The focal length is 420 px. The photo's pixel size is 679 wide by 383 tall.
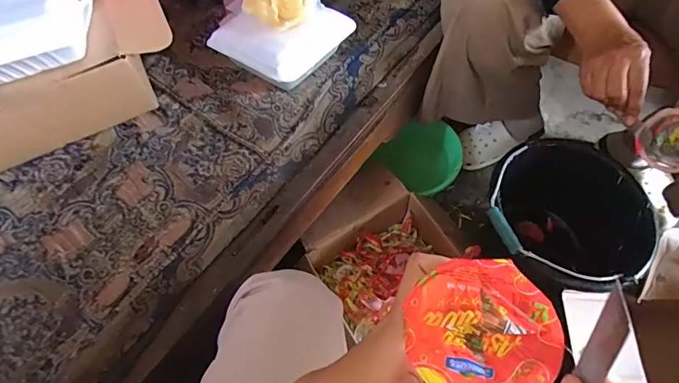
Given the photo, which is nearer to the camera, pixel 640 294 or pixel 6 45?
pixel 6 45

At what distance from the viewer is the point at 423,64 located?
0.754 meters

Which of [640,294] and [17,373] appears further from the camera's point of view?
[640,294]

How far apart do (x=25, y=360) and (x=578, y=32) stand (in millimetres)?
798

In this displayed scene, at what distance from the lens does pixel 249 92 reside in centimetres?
67.9

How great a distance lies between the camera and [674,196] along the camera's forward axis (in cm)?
71.9

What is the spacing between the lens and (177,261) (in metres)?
0.567

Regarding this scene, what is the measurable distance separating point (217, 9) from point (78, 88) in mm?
318

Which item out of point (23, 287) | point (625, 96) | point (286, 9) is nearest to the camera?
point (625, 96)

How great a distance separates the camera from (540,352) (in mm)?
185

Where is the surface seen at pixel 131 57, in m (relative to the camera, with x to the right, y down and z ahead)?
(-0.298, -0.193, 0.621)

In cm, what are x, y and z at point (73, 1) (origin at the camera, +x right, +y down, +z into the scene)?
(-36.0, -25.8, 59.0)

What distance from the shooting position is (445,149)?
3.080ft

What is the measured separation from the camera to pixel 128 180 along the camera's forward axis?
61.4 cm

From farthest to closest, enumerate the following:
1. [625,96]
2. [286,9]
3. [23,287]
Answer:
[286,9] → [23,287] → [625,96]

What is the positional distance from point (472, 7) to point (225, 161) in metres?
0.438

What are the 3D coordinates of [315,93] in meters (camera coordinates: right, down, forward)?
(-0.037, -0.156, 0.672)

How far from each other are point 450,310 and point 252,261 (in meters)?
0.446

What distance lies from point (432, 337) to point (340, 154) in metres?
0.509

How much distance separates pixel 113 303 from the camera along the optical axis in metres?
0.533

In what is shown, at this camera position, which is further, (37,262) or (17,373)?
(37,262)

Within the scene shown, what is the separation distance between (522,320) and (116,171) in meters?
0.597

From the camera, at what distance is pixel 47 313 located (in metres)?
0.532
